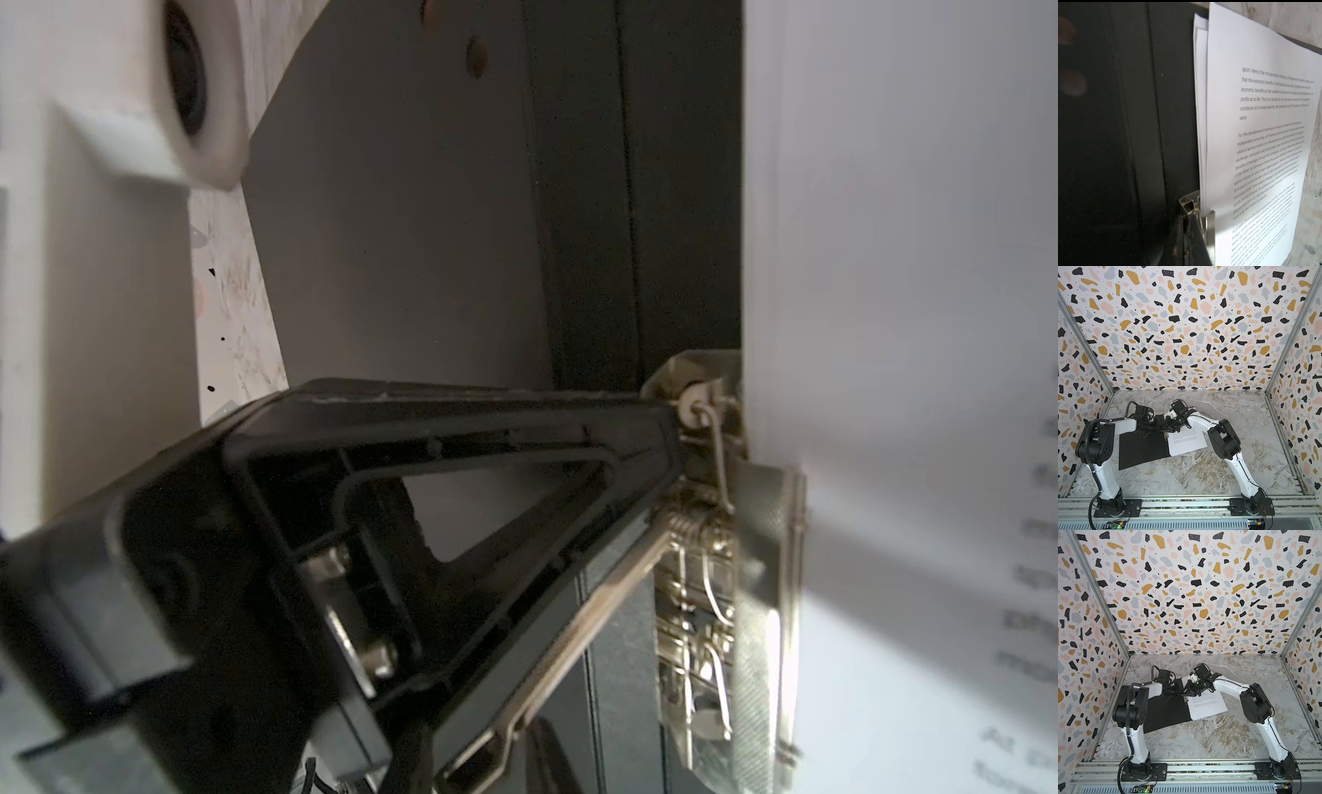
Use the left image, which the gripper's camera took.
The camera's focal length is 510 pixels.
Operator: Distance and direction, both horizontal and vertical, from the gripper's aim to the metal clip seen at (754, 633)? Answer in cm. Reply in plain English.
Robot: Needs 6 cm right and 1 cm up to point at the metal clip seen at (754, 633).
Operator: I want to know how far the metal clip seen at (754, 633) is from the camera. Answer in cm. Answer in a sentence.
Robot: It's roughly 10 cm from the lens.
